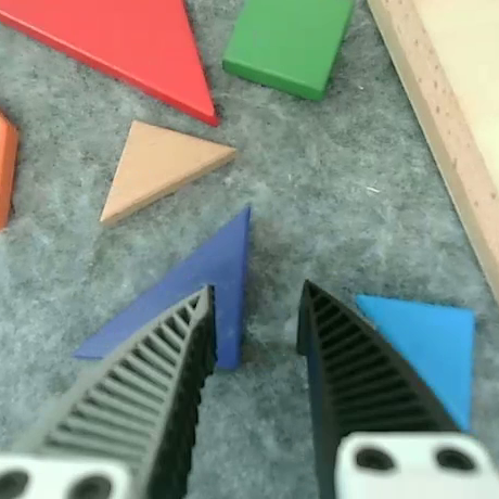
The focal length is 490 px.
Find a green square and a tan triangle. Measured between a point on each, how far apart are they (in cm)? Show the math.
Green square: pixel (290, 27), depth ≈ 16.2 cm
Tan triangle: pixel (163, 160), depth ≈ 15.1 cm
Offset across the image ≈ 6.0 cm
Depth offset = 16.2 − 15.1 = 1.1 cm
Straight-line distance = √(offset across the image² + depth offset²) = √(6.0² + 1.1²) = 6.1 cm
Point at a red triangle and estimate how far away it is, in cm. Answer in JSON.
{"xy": [124, 26], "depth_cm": 16.3}
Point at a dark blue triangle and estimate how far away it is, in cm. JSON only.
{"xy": [216, 265], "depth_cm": 14.4}
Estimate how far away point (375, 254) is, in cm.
15.4
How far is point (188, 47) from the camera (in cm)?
16.2
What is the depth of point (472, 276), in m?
0.153
